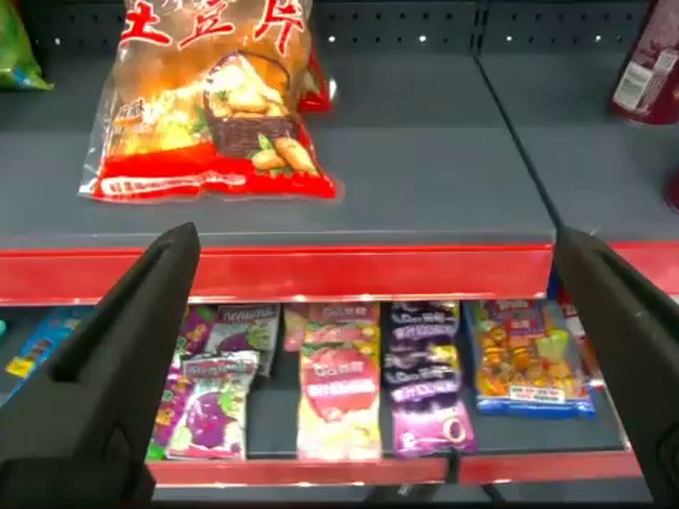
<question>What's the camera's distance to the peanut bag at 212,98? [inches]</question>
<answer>12.7 in, roughly.</answer>
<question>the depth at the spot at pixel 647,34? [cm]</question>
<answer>Roughly 38.0 cm.</answer>
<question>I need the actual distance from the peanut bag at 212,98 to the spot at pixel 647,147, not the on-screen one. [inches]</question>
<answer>It's about 13.8 in.</answer>
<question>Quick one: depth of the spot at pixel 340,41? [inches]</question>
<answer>Looks like 20.2 in.</answer>
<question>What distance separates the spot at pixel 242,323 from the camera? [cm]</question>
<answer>The camera is 73.9 cm from the spot at pixel 242,323.</answer>
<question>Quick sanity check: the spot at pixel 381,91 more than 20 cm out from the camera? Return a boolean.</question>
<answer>true</answer>
